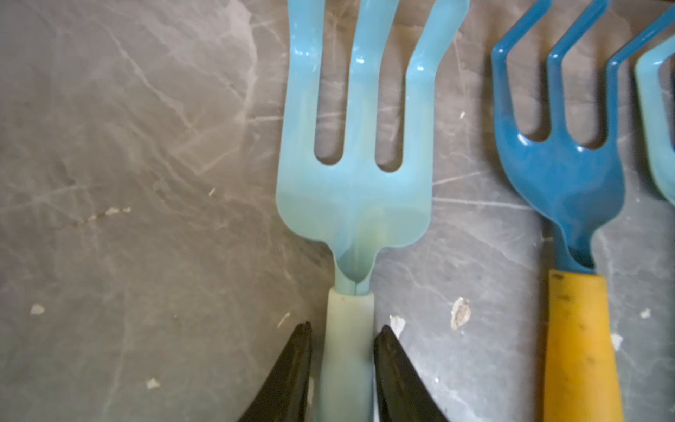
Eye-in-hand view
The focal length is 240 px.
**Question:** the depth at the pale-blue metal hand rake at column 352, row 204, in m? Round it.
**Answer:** 0.10

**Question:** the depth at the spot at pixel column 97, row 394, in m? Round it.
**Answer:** 0.09

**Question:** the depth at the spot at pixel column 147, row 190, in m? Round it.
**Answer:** 0.09

